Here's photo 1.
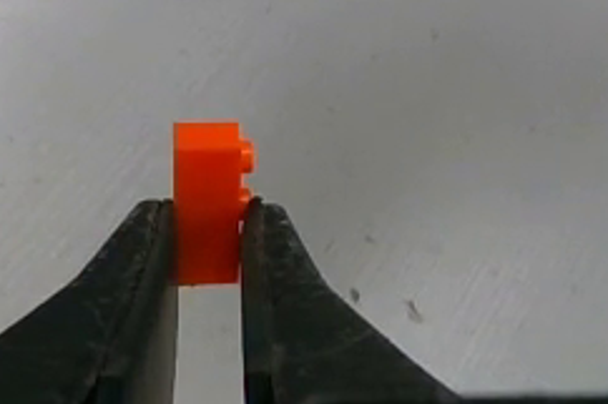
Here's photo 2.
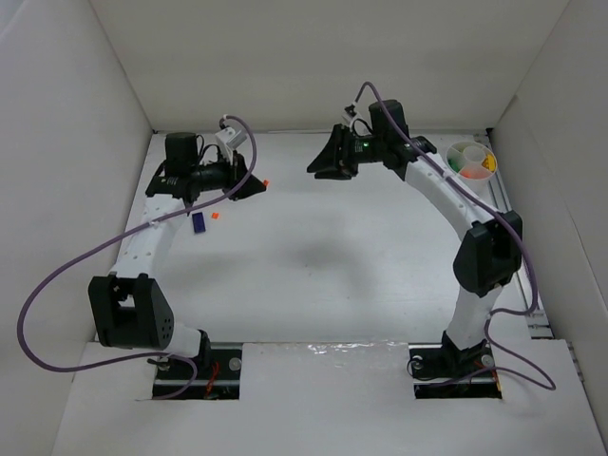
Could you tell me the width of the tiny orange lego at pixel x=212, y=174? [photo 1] 1 centimeter.
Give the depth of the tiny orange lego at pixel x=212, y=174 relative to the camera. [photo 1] 14 centimeters.
